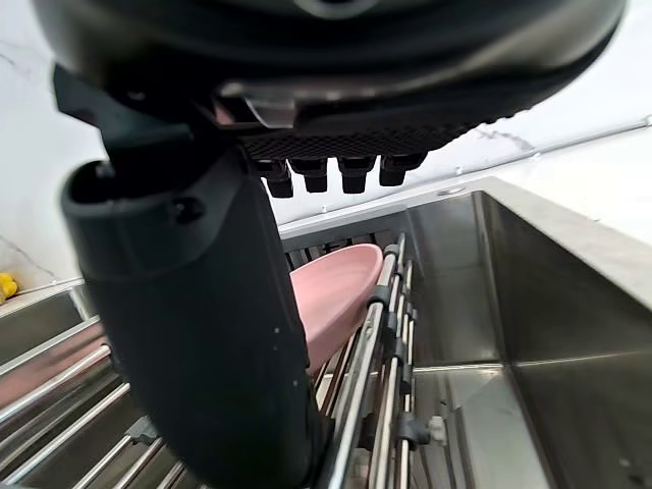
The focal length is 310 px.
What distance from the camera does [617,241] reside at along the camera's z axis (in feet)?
0.401

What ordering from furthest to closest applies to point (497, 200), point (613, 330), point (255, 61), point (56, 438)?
1. point (497, 200)
2. point (56, 438)
3. point (613, 330)
4. point (255, 61)

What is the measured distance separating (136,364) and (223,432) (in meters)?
0.022

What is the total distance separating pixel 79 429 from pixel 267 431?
19.6 centimetres

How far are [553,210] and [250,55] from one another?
7.85 inches

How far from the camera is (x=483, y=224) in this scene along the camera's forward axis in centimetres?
30.4

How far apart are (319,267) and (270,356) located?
0.220 metres

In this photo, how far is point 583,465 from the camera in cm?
15.8

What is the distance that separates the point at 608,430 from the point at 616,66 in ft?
1.517

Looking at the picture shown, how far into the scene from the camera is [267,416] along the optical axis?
6.4 centimetres

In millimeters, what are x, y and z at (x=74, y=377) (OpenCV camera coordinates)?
(-161, 78, 189)

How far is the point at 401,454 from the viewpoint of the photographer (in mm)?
104

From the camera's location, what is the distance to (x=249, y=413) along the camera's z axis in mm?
61

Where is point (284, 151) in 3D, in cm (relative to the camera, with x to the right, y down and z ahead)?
(-1.1, -2.2, 6.9)

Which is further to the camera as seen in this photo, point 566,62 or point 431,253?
point 431,253

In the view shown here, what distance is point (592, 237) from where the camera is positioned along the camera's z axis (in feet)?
0.435

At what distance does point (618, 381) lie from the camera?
10.5cm

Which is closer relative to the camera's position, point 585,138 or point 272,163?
point 272,163

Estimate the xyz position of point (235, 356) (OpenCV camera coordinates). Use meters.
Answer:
(-0.018, 0.019, 0.057)

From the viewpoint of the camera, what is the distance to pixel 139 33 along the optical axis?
0.128 feet

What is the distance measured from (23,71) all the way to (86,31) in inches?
33.94

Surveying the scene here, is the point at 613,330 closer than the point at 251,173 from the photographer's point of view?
No

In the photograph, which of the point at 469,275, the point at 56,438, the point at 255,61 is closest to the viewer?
the point at 255,61
